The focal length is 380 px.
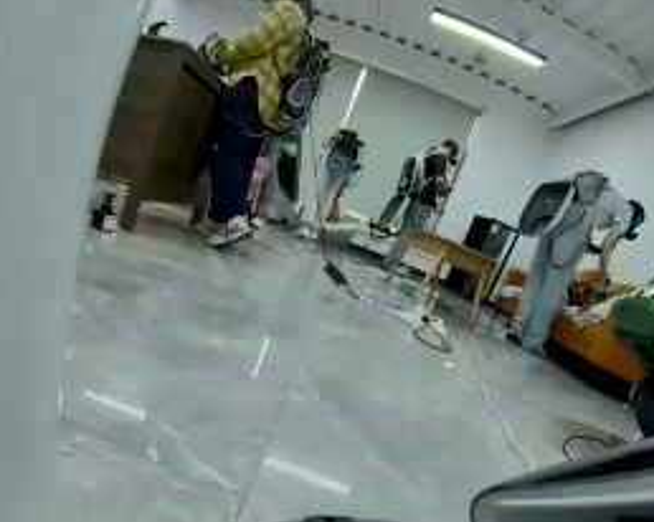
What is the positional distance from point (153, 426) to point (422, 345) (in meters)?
1.069

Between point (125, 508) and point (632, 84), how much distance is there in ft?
15.172

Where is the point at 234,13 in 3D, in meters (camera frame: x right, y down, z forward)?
(-1.261, -3.518, 5.035)

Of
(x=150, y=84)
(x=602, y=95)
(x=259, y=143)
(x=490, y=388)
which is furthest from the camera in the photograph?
(x=602, y=95)

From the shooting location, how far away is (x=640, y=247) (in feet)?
8.723

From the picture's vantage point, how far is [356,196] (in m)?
5.378

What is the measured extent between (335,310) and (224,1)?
18.227ft

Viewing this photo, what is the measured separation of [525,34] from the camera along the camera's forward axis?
11.816ft

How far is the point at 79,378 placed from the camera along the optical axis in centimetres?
43.6

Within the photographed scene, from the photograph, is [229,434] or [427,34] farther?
[427,34]

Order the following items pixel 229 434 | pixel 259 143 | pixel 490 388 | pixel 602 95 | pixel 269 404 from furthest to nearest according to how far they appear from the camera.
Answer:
pixel 602 95 > pixel 259 143 > pixel 490 388 > pixel 269 404 > pixel 229 434

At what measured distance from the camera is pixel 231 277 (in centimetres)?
128.2

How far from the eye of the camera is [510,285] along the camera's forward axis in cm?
323.2

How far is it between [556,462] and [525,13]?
12.786 ft

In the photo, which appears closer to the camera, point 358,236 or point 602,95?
point 602,95

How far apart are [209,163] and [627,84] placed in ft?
12.731

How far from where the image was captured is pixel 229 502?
331 mm

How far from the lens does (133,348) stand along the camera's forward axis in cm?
57.1

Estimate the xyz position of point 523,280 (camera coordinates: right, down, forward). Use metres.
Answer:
(1.726, 0.124, 3.172)

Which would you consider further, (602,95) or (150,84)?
(602,95)

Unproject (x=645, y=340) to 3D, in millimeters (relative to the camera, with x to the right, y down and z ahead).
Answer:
(805, 168, 791)

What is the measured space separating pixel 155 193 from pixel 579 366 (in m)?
2.729

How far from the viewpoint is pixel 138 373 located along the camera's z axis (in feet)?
1.648
